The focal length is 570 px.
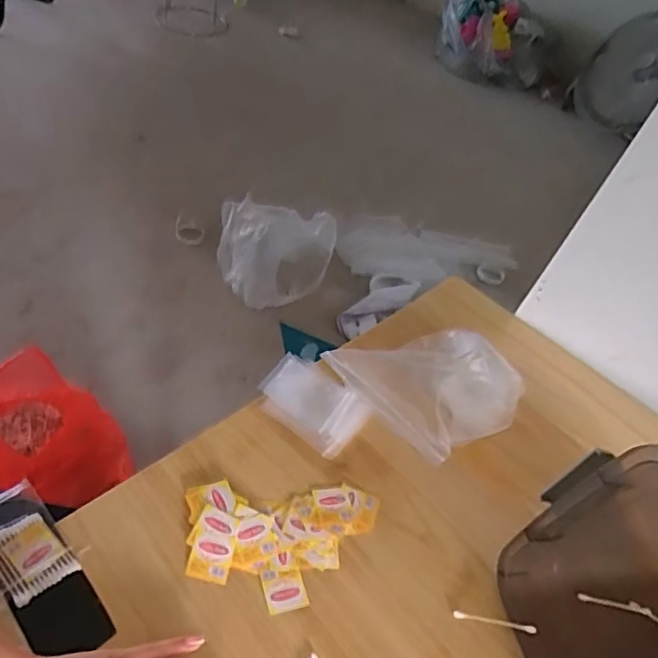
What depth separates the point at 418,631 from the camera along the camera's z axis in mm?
534

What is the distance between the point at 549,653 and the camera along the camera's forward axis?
535mm

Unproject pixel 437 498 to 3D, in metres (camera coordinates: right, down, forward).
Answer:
(0.115, 0.185, 0.631)

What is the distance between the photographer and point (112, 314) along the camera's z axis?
4.537ft

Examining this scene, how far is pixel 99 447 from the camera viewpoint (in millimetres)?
1019

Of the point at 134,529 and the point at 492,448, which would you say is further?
the point at 492,448

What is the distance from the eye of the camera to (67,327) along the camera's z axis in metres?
1.305

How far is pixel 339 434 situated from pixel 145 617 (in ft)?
0.885

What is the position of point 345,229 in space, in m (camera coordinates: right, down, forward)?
(0.041, -0.307, 1.774)

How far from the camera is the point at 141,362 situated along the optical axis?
4.207 ft

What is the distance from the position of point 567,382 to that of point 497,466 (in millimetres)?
204

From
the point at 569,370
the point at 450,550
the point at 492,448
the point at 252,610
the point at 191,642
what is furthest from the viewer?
the point at 569,370

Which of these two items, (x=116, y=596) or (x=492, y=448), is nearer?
(x=116, y=596)

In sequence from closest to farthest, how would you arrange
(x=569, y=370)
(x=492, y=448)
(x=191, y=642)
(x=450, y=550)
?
(x=191, y=642), (x=450, y=550), (x=492, y=448), (x=569, y=370)

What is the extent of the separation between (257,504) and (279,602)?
96 mm

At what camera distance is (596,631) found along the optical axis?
22.16 inches

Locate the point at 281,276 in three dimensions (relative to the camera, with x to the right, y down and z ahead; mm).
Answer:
(-137, -143, 1549)

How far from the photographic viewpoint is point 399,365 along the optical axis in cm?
66.6

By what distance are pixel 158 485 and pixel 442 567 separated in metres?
0.300

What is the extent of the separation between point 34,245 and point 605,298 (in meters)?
1.396

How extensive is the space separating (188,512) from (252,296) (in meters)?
0.934

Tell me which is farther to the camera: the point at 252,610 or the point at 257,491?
the point at 257,491

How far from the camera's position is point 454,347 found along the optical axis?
71.8 centimetres
